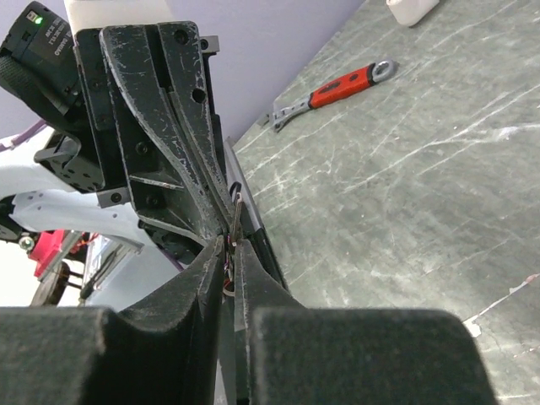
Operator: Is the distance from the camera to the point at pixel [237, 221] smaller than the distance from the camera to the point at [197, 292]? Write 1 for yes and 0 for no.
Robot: 0
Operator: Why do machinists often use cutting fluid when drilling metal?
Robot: It cools and lubricates the drill bit so that it cuts better and lasts longer.
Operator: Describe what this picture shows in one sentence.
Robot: A robot's wrist camera looks past dark gripper fingers at a grey marbled surface with an adjustable wrench lying on it and part of a robot arm at the left.
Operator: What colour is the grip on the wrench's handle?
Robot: Red and black.
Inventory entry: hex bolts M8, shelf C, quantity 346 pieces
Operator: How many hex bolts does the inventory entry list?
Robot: The entry lists 346 pieces.
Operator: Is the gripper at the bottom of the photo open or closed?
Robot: It looks closed.
